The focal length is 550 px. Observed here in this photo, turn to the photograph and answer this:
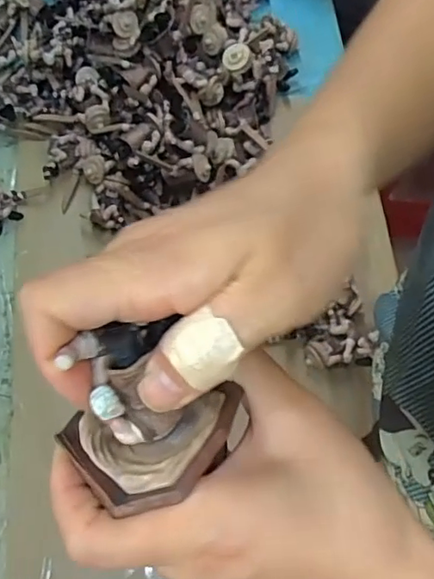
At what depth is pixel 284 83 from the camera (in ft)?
2.233

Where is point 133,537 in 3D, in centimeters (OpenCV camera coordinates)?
(-2.7, 7.8, 17.1)

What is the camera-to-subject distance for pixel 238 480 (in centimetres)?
18.1

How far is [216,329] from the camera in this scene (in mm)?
164

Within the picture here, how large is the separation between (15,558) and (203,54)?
21.47 inches

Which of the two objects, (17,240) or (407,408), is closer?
(407,408)

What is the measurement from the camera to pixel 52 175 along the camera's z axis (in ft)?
2.011

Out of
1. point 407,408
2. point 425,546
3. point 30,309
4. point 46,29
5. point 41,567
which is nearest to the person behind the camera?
point 30,309

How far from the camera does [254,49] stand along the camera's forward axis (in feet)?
2.067

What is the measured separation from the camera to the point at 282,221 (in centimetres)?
17.8

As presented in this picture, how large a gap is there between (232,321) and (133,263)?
0.115 ft

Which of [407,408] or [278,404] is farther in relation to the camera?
[407,408]

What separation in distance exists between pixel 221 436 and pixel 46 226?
1.556 feet

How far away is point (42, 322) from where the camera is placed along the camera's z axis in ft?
0.554

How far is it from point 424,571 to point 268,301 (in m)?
0.111

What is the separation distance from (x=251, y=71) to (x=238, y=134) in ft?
0.216

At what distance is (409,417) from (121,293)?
0.754 ft

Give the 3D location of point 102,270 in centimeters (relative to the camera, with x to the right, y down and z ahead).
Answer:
(-3.5, -0.6, 16.9)

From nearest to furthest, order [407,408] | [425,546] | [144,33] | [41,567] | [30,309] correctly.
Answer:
1. [30,309]
2. [425,546]
3. [407,408]
4. [41,567]
5. [144,33]

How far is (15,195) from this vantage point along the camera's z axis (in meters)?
0.578

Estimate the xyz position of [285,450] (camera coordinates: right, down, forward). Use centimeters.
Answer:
(2.4, 5.6, 19.2)

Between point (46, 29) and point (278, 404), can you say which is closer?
point (278, 404)

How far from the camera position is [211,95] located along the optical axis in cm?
59.2
